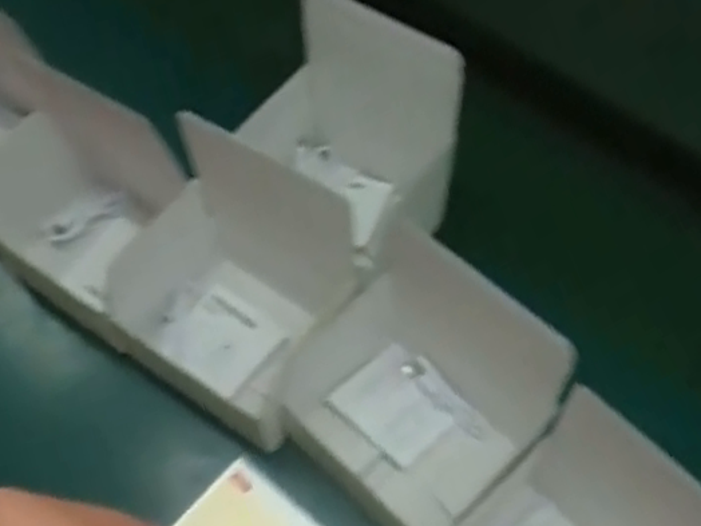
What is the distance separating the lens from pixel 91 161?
2.347 ft

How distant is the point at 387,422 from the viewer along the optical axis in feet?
2.120

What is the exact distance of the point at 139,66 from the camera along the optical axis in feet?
4.421

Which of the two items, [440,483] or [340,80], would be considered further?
[340,80]

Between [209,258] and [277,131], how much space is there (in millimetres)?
128

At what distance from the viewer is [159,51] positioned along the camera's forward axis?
4.368ft

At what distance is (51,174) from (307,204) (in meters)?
0.275

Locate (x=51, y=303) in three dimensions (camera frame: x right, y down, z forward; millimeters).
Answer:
(-247, 33, 707)

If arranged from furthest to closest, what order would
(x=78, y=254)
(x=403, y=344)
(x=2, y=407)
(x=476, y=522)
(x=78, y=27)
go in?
(x=78, y=27), (x=2, y=407), (x=78, y=254), (x=403, y=344), (x=476, y=522)

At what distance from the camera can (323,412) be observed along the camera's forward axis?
66.7cm

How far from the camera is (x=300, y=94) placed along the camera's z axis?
0.703 m

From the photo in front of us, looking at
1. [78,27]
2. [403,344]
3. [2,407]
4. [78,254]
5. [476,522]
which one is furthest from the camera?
[78,27]

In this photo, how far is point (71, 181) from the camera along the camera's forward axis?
0.738 metres

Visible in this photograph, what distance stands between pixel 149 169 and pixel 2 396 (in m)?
0.273

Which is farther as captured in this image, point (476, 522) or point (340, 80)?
point (340, 80)

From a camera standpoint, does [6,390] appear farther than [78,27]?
No

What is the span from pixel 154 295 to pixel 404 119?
9.69 inches

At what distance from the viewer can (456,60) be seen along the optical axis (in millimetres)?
603

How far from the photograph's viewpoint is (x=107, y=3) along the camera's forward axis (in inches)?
48.40

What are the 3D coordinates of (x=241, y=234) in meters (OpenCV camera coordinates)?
(-0.086, -0.022, 0.673)

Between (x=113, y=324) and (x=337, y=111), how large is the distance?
25.3cm

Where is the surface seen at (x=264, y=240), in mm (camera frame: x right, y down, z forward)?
(-68, -18, 669)

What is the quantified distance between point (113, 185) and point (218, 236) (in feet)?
0.414
